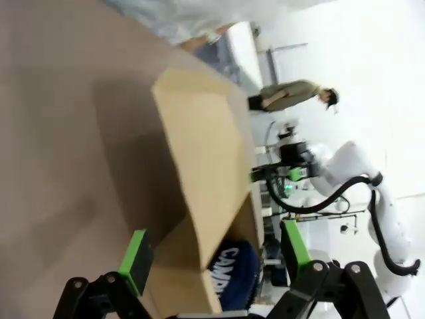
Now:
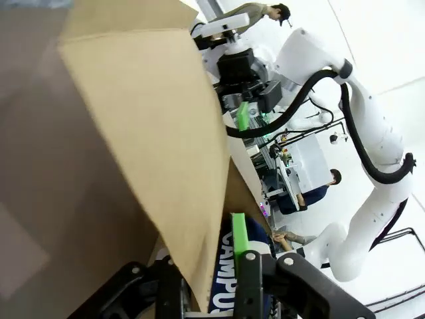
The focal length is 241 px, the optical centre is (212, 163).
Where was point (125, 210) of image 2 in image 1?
[167, 190]
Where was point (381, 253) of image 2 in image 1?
out of view
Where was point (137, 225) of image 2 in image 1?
[170, 204]
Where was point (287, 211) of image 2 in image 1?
[278, 283]
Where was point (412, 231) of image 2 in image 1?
out of view
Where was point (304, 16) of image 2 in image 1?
[351, 106]
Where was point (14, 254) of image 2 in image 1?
[99, 171]
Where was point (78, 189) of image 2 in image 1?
[147, 159]
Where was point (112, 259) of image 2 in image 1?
[148, 213]
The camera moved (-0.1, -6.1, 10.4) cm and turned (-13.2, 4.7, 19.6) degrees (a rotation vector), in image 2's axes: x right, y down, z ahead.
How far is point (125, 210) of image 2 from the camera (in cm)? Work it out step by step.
In image 1: (167, 190)
Lens distortion: too large to triangulate
Depth by eye ≈ 23.0 cm
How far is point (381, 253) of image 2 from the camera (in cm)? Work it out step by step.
In image 1: out of view, so can't triangulate
Depth by eye ≈ 217.8 cm
